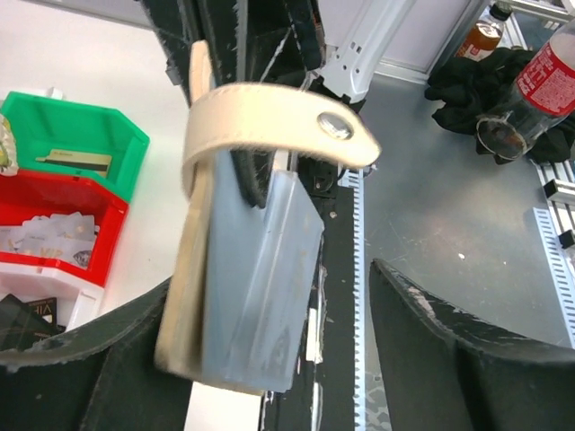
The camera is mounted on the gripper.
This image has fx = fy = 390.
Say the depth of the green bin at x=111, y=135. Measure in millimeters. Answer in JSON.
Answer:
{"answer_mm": 573}
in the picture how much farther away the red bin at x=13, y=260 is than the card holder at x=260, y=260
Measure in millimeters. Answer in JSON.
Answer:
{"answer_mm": 264}
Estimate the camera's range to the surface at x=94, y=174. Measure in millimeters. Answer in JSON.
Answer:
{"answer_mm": 490}
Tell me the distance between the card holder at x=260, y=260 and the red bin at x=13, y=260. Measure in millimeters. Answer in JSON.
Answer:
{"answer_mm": 387}
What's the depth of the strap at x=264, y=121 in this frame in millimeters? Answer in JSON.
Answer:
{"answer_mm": 90}
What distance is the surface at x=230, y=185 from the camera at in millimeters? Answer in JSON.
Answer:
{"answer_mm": 121}
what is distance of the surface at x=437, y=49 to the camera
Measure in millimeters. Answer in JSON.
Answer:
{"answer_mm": 820}
